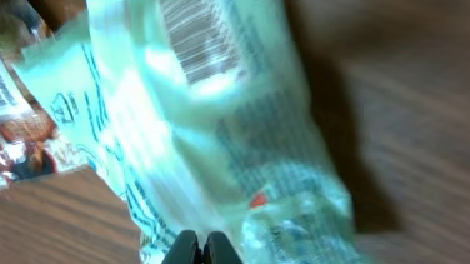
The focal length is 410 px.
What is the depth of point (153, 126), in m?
0.102
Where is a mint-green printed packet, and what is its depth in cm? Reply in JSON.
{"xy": [224, 169], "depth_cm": 10.3}
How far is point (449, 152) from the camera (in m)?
0.116
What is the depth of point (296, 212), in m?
0.109
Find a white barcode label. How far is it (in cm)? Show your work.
Position in the image: (196, 24)
Opposite edges: (171, 46), (229, 23)
Span in pixels = √((229 - 171)² + (46 - 23)²) = 62 px
Physical span ≈ 1.5 cm
Distance = focal length × physical span / span in pixels = 410 × 1.5 / 62 = 9.9 cm
